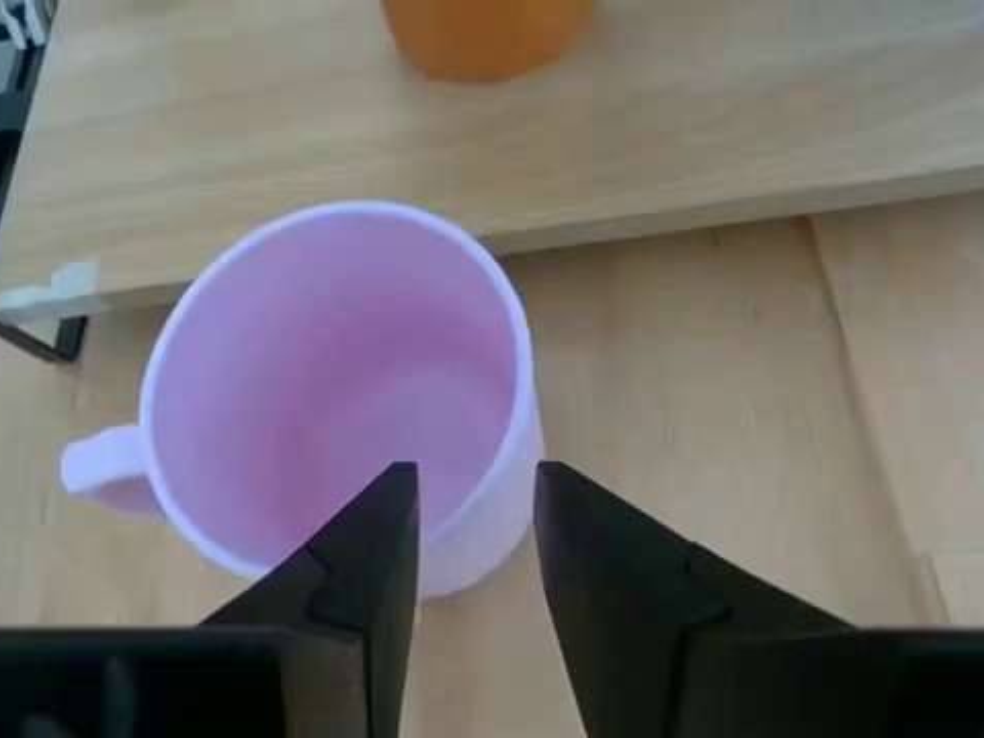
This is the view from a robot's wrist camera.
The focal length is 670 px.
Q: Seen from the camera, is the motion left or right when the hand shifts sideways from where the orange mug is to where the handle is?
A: left
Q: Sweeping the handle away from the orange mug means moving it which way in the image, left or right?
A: left
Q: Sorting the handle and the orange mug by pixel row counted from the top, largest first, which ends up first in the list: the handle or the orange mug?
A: the handle
